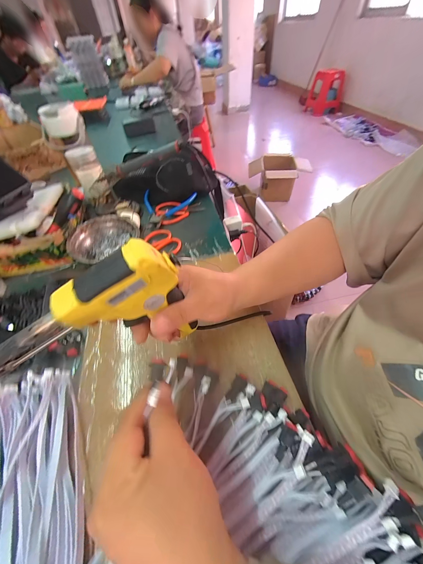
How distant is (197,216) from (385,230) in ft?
1.146

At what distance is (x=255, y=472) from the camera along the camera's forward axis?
0.210 metres

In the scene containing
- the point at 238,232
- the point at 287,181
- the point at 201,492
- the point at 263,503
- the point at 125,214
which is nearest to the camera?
the point at 201,492

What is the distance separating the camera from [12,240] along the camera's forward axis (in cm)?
37.2

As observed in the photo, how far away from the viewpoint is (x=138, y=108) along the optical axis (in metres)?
1.066

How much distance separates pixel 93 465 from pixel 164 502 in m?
0.135

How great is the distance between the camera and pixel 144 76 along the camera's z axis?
139.1 cm

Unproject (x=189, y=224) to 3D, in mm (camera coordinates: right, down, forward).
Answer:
(-50, -131, 492)

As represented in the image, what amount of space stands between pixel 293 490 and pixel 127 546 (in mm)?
140

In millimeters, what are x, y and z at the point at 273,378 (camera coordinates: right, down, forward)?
(78, 121, 272)

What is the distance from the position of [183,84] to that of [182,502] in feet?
6.669

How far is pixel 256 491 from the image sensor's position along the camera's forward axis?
198 millimetres

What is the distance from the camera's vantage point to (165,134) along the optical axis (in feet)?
4.022

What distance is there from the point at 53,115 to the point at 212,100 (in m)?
2.049

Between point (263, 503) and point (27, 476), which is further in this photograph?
point (27, 476)

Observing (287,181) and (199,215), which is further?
(287,181)

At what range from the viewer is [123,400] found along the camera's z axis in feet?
0.870

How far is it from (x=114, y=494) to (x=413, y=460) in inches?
9.88

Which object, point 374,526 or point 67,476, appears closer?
point 374,526

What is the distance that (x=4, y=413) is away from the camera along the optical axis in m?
0.238

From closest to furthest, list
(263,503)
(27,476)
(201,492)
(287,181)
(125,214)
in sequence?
(201,492), (263,503), (27,476), (125,214), (287,181)

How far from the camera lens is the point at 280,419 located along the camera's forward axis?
0.732 ft

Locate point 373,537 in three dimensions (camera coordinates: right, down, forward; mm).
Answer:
(123, 194, 165)
